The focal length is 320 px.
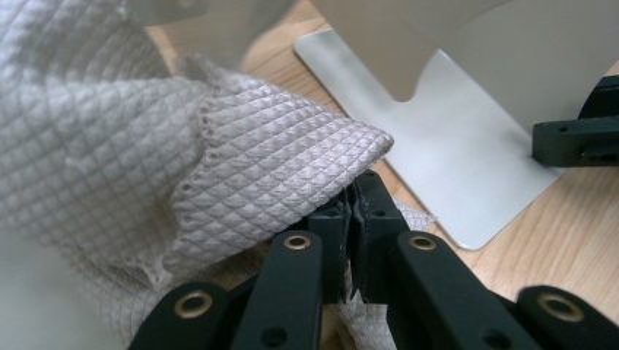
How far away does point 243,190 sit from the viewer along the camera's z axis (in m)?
0.08

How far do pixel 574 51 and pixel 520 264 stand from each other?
10.3 cm

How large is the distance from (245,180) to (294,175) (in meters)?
0.01

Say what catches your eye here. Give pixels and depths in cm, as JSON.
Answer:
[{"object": "quilted grey cloth", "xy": [241, 166], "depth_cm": 8.0}]

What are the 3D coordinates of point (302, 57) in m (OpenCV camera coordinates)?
(-0.003, -0.063, 0.169)

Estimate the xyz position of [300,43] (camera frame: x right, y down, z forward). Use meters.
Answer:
(-0.005, -0.073, 0.174)

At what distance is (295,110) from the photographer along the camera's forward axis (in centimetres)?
9.0

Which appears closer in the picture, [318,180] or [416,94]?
[318,180]

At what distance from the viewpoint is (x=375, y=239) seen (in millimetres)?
78

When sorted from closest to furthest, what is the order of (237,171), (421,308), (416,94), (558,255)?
1. (421,308)
2. (237,171)
3. (558,255)
4. (416,94)

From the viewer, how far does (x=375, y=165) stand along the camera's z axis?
0.14m

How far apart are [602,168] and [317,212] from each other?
18.0cm

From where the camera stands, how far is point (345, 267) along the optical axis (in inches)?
3.33

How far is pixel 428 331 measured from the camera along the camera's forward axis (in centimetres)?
5.5

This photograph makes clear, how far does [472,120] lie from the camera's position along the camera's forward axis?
0.555 feet

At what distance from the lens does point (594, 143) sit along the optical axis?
0.458 ft

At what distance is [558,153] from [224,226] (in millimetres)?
159

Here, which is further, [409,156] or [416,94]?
[416,94]
